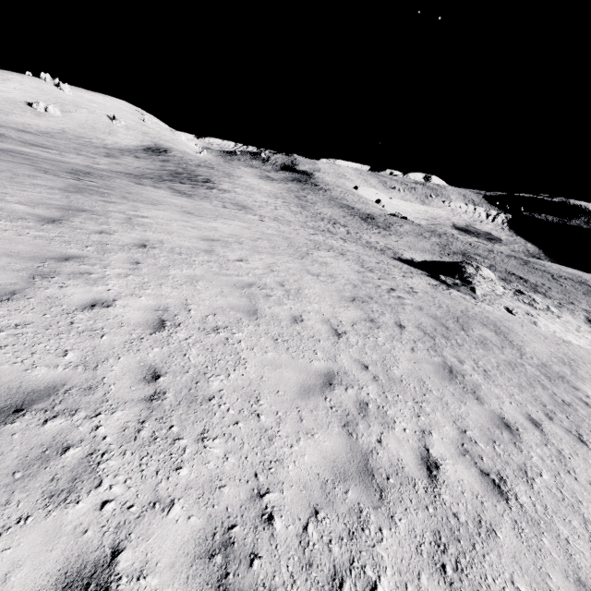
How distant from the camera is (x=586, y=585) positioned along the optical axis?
3414mm

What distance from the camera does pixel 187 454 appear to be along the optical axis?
10.5ft

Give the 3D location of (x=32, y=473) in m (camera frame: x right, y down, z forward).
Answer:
(-2.28, 1.54, 2.56)

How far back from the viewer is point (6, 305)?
14.1 ft

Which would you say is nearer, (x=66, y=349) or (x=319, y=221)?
(x=66, y=349)

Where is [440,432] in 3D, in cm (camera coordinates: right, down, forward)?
(252, 239, 514)

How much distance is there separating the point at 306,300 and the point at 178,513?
22.0 feet

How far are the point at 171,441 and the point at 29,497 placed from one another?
1.17m

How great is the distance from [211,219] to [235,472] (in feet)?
46.4

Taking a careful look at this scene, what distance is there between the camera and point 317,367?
572cm

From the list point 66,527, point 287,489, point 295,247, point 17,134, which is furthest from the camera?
point 17,134

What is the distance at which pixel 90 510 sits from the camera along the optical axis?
247 cm

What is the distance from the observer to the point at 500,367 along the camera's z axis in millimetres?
9406

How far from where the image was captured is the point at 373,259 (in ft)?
79.6

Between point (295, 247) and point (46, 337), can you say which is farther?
point (295, 247)

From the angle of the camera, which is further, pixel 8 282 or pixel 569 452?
pixel 569 452

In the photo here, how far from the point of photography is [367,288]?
13156 mm

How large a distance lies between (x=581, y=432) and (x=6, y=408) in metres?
10.8

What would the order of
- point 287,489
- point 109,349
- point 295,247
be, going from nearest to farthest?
point 287,489, point 109,349, point 295,247

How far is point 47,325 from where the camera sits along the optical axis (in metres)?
4.23

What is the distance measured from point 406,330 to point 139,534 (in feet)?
28.8

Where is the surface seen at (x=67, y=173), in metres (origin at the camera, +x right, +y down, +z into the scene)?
(-11.10, -5.97, 14.41)

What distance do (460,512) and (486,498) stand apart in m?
0.69
